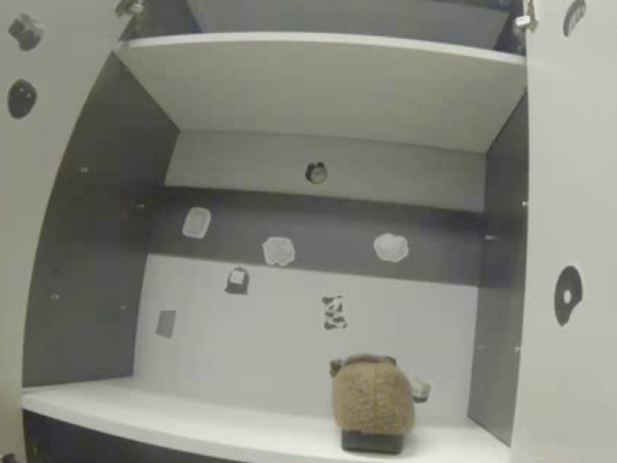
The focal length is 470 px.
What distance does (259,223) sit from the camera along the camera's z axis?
683 millimetres

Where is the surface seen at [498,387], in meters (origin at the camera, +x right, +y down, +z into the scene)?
(0.197, 0.187, 0.429)

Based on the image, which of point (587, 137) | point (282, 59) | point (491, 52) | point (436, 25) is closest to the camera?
point (587, 137)

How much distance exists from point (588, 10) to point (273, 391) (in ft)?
2.038

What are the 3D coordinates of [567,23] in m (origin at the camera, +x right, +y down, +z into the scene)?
(0.196, -0.205, 0.301)

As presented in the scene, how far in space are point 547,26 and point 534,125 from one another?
0.116 metres

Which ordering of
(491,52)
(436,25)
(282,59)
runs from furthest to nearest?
(436,25)
(282,59)
(491,52)

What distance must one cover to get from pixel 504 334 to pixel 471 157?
0.345 metres

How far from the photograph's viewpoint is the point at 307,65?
0.516 metres

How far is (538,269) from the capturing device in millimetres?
318

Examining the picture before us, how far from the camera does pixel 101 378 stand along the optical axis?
0.552m

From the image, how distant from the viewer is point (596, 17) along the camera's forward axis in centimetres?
24.8

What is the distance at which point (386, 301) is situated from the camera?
626 millimetres

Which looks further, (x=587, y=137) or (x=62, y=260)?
(x=62, y=260)

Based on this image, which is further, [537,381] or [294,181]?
[294,181]

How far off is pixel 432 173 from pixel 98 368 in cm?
57.0

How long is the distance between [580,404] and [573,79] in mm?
263

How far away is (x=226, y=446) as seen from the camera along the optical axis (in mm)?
358

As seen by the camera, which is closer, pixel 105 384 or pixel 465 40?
pixel 105 384

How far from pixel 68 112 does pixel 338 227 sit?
41.2 centimetres

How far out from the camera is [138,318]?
2.176ft

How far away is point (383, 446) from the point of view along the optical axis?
35.2 cm

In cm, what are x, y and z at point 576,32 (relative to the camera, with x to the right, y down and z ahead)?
(19.3, -18.7, 28.5)
